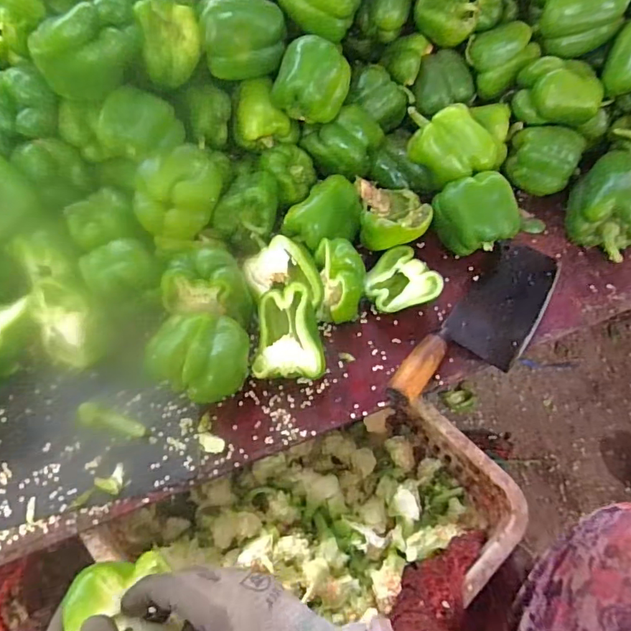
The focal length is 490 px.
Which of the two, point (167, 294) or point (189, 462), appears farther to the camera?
point (167, 294)

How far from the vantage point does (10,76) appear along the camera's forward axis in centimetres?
56.9

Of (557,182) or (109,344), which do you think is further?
(557,182)

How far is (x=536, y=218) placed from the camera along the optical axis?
669 mm

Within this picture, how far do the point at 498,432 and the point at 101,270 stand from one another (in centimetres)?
65.6

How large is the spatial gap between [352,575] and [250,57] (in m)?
0.618

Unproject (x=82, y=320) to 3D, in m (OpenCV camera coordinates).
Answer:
(-0.267, 0.006, 0.564)

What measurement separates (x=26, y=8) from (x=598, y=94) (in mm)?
715

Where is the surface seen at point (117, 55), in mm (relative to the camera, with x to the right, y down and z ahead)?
(-214, -281, 531)

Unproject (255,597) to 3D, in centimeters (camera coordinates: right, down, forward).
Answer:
(-3.6, 17.0, 29.8)

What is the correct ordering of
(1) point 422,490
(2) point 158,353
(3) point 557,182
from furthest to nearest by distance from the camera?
(3) point 557,182 → (1) point 422,490 → (2) point 158,353

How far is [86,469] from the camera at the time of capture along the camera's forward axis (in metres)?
0.515

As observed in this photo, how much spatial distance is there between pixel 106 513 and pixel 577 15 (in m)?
0.785

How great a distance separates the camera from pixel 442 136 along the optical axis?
583 millimetres

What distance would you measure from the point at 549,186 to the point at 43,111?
64.3 cm

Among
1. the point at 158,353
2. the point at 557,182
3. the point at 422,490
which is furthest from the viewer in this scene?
the point at 557,182

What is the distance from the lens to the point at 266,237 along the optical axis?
0.597 metres

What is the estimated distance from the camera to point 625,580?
31.8 cm

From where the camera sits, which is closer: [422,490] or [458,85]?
[422,490]

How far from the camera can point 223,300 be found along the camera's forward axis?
1.801 ft

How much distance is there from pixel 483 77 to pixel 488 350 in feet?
1.190

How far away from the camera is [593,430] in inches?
32.22

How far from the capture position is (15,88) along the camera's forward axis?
0.574 m
